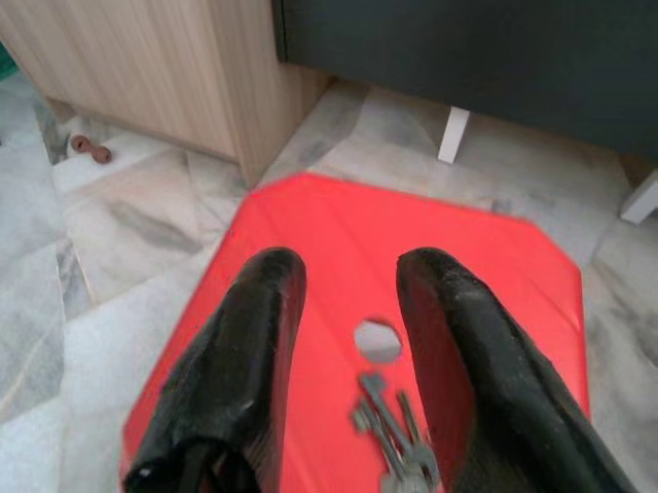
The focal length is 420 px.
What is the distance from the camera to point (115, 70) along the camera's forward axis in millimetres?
768

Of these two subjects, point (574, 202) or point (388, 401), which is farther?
point (574, 202)

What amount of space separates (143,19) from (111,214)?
15.87 inches

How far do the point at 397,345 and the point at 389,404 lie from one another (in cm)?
3.6

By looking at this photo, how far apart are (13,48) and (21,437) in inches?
29.88

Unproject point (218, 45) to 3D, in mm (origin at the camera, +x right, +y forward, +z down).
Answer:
(-166, 621, -299)

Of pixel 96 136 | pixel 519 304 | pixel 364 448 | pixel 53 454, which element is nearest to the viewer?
pixel 364 448

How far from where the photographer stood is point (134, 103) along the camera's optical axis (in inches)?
32.67

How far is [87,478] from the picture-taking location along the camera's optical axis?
59.6 centimetres

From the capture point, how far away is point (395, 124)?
3.302ft

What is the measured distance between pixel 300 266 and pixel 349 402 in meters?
0.16

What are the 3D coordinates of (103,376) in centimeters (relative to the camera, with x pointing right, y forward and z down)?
(-37.1, 67.8, 22.0)

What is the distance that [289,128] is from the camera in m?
0.95

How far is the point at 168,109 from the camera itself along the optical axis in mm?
795

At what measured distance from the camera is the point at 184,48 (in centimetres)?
64.9

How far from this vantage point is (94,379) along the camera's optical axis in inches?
26.57

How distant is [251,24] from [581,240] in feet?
2.47

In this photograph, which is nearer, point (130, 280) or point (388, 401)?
point (388, 401)

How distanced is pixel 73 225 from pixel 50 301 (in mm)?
173

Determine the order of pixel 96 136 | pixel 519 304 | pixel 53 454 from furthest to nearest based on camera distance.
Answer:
1. pixel 96 136
2. pixel 53 454
3. pixel 519 304

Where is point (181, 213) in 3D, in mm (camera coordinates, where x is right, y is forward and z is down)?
(-307, 862, -63)

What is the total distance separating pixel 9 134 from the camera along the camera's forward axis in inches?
39.43

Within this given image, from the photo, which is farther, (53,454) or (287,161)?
(287,161)
